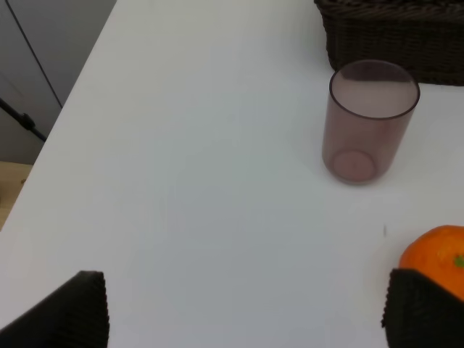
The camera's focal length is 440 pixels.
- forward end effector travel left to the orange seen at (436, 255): 14.2 centimetres.
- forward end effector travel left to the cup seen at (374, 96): 25.9 centimetres.
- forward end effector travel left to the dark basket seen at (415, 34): 29.9 centimetres.
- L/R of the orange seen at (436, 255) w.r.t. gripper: Right.
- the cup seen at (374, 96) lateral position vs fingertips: Right 11.2 centimetres.
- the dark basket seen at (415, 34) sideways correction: Right 15.3 centimetres.
